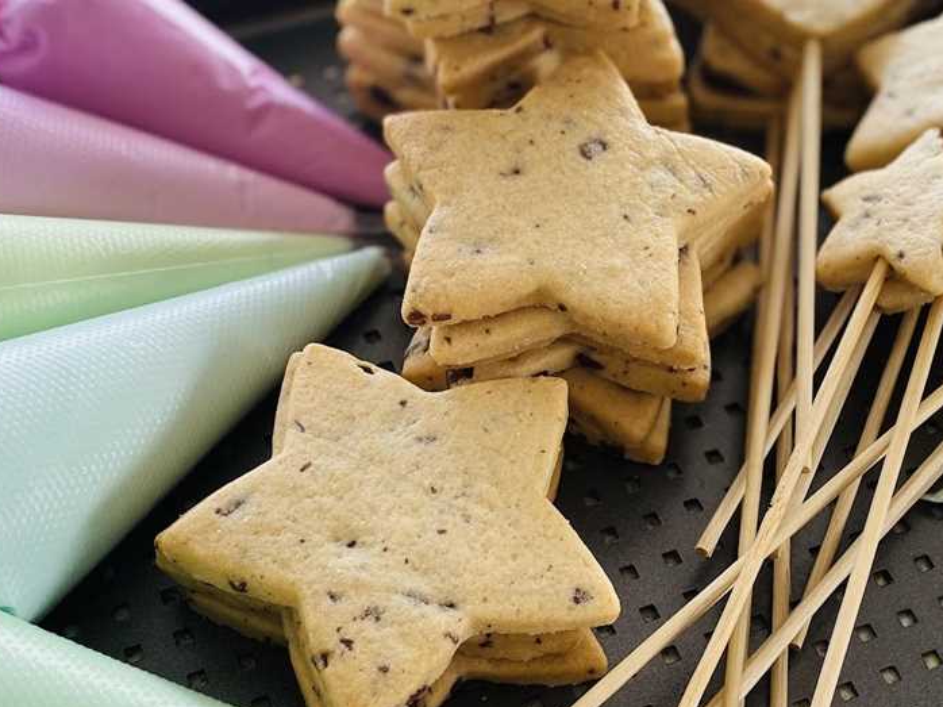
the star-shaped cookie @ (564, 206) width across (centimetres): 6.5
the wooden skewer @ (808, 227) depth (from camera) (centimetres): 37.3
